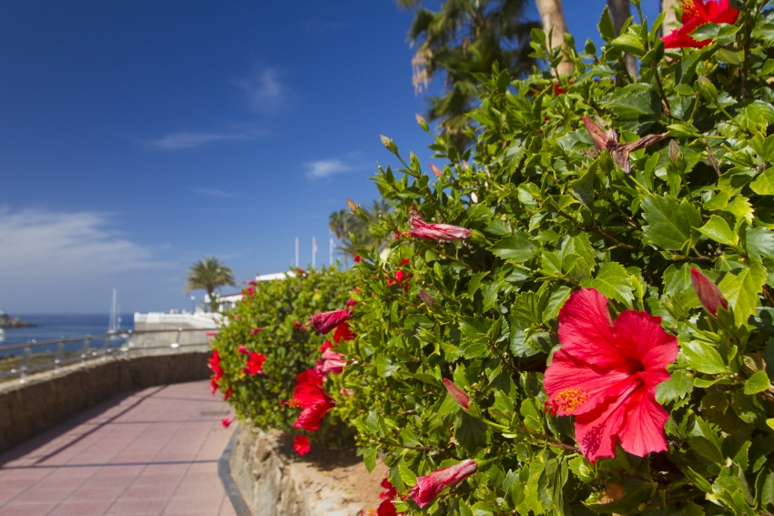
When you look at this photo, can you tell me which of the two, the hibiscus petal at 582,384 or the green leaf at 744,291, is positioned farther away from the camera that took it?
the hibiscus petal
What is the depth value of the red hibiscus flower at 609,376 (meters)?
~0.476 meters
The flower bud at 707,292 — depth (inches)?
~16.0 inches
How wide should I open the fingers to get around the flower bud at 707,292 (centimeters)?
~1.4 centimeters
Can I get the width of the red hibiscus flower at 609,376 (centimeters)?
~12.7 centimeters
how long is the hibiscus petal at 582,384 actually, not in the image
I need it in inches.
~2.9 inches
